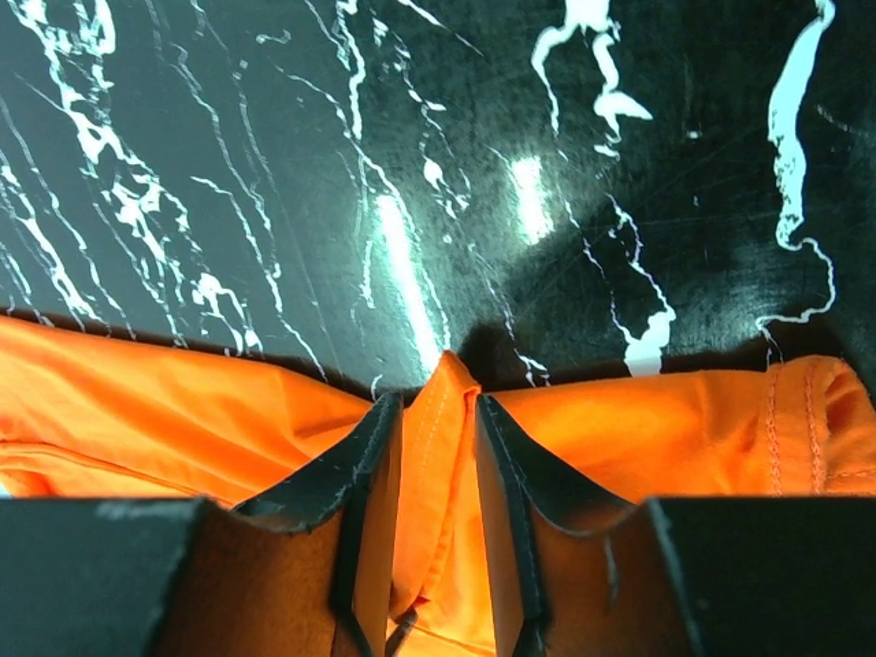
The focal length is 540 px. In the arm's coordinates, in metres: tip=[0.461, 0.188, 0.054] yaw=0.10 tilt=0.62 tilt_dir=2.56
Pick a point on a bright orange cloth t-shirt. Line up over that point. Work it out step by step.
Bright orange cloth t-shirt: at (104, 418)
Spot straight below the gripper: (499, 338)
Error right in the image ≈ -0.262 m
Error up in the image ≈ -0.120 m
Image right, in the arm's axes = (cos(yaw), sin(yaw)) = (cos(0.10), sin(0.10)) = (0.995, 0.100)
Image up, in the arm's axes = (-sin(yaw), cos(yaw)) = (-0.100, 0.995)
Move = error right × image right + error up × image up = -0.262 × (0.995, 0.100) + (-0.120) × (-0.100, 0.995) = (-0.249, -0.146) m
Goal = tip + move = (0.461, 0.188) + (-0.249, -0.146) = (0.212, 0.042) m
Length of the move = √((-0.249)² + (-0.146)²) = 0.289 m
Lined up before moving (within 0.02 m)? 0.289 ≥ 0.02, so no
